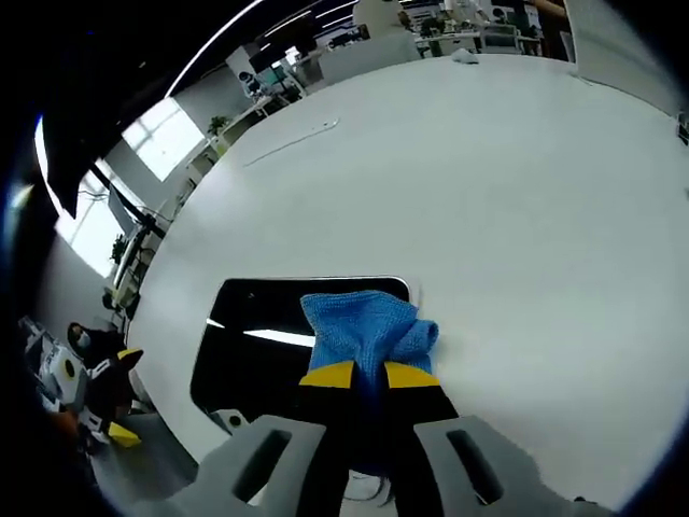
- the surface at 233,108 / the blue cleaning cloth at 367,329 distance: 230.7 in
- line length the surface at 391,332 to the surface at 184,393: 10.9 in
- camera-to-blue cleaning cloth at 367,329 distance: 4.4 in
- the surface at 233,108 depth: 147.2 in
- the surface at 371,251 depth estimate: 7.3 in
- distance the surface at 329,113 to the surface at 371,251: 18.2 in
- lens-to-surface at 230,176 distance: 20.6 in
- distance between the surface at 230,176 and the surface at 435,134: 21.0 in
